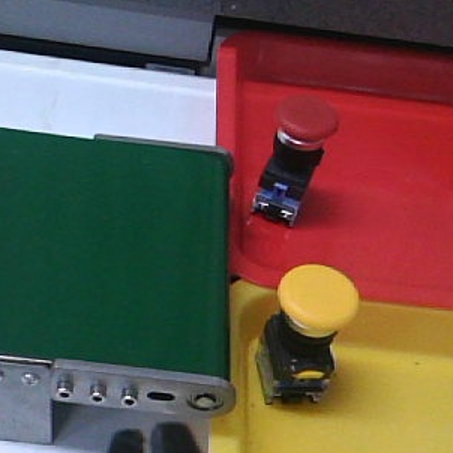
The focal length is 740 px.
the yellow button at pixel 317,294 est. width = 3.6 cm
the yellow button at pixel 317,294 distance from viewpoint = 34.5 cm
